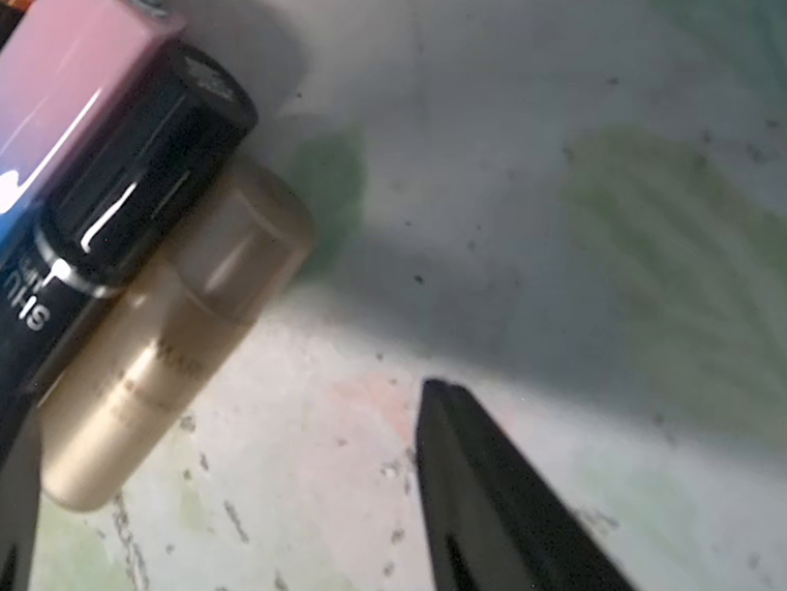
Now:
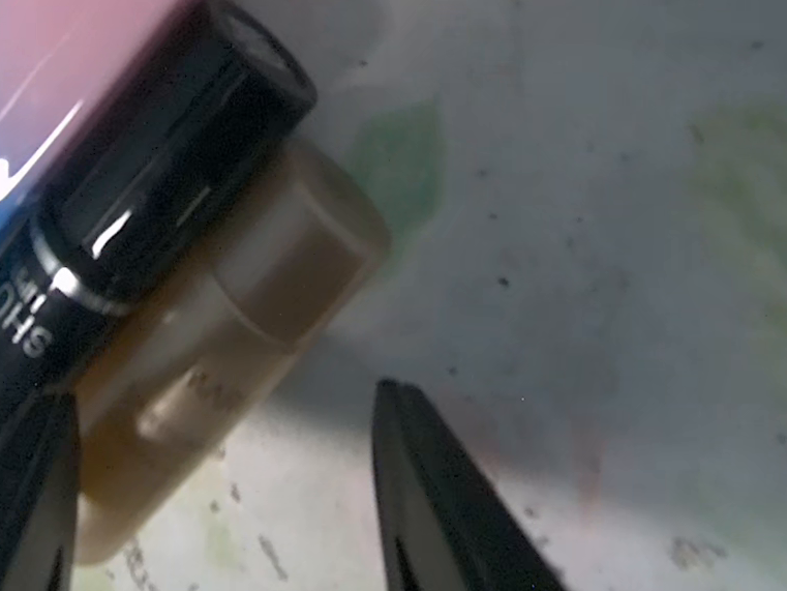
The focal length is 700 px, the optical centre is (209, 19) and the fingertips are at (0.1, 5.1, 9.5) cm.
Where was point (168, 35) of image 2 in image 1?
[139, 74]
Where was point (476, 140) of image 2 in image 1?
[390, 158]
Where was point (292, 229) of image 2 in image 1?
[234, 229]
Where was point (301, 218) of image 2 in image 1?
[241, 221]
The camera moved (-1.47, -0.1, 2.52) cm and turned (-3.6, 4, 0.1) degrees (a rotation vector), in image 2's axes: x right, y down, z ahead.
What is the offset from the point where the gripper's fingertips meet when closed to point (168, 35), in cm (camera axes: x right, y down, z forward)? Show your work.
Same point in image 1: (139, 74)
Lens distortion: small
With the camera's turn undone = (139, 74) rotated by (3.6, -4, -0.1) degrees = (90, 30)
Disparity in x = 90 − 168 = -78 px
Pixels from centre = 90 − 209 = -119 px
Depth = (focal length × move right − pixels from centre × move ahead) ÷ disparity = (700 × (-1.47) − (-119) × 2.52) ÷ (-78) = (-1029 − (-299.88)) ÷ (-78) = -729.12 ÷ (-78) = 9.3 cm
Right of the camera = (x − centre x) × depth ÷ focal length = (168 − 209) × 9.3 ÷ 700 = -0.5 cm
Down from the camera = (y − centre y) × depth ÷ focal length = (35 − 19) × 9.3 ÷ 700 = 0.2 cm
Offset = (right, down, depth) − fingertips = (-0.5, 0.2, 9.3) − (0.1, 5.1, 9.5) = (-0.6, -4.9, -0.2) cm
If I closed now, would that point be between the fingertips? no
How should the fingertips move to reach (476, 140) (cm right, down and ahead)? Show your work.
Same point in image 1: (390, 158)
Lens distortion: small
With the camera's turn undone = (390, 158) rotated by (3.6, -4, -0.1) degrees = (337, 111)
Disparity in x = 337 − 476 = -139 px
Pixels from centre = 337 − 209 = 128 px
Depth = (focal length × move right − pixels from centre × move ahead) ÷ disparity = (700 × (-1.47) − 128 × 2.52) ÷ (-139) = (-1029 − 322.56) ÷ (-139) = -1351.56 ÷ (-139) = 9.7 cm
Right of the camera = (x − centre x) × depth ÷ focal length = (476 − 209) × 9.7 ÷ 700 = 3.7 cm
Down from the camera = (y − centre y) × depth ÷ focal length = (140 − 19) × 9.7 ÷ 700 = 1.7 cm
Offset = (right, down, depth) − fingertips = (3.7, 1.7, 9.7) − (0.1, 5.1, 9.5) = (3.6, -3.4, 0.2) cm
If I closed now, would that point be between the fingertips? no
